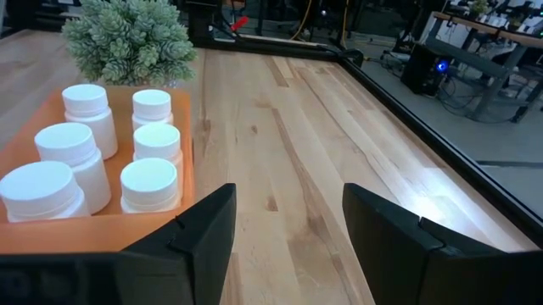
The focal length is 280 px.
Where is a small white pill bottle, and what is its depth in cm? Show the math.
Pixel: (151, 100)
Edges: (134, 110), (171, 105)
Apparent span = sqrt((171 - 134)^2 + (110 - 105)^2) = 37 px
True span ≈ 3.1 cm
Distance from the camera = focal length * true span / apparent span = 280 * 3.1 / 37 = 23.5 cm
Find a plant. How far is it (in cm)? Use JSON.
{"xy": [131, 49], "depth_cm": 31.3}
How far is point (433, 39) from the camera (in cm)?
348.6
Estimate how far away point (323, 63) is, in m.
0.727
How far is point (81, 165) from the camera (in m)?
0.207
